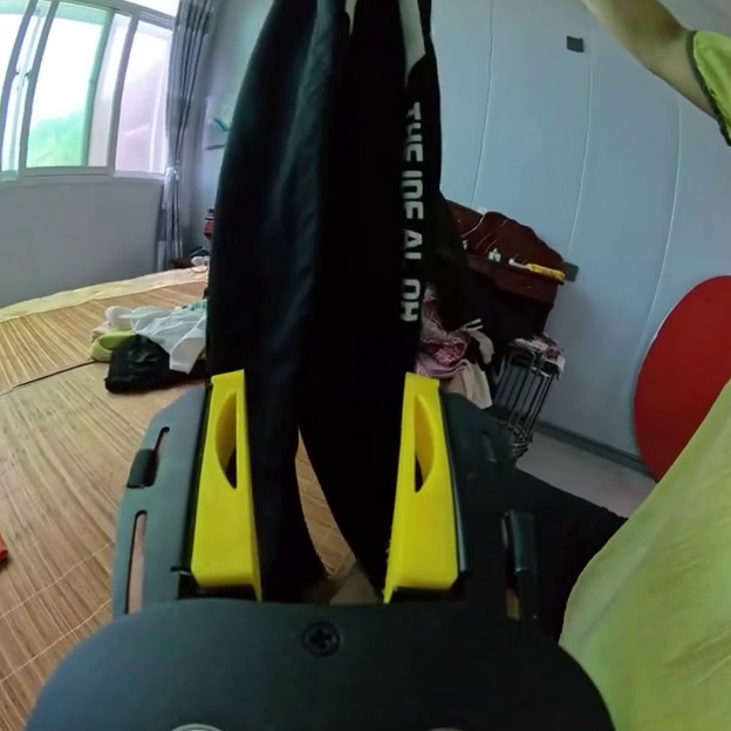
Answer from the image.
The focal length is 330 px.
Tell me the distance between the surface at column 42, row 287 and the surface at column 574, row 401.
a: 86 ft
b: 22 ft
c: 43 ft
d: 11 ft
d

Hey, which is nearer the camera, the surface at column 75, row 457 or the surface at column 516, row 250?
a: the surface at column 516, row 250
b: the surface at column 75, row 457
b

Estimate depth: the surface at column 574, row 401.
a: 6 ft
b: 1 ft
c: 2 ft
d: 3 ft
a

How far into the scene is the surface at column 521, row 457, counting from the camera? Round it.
5 ft

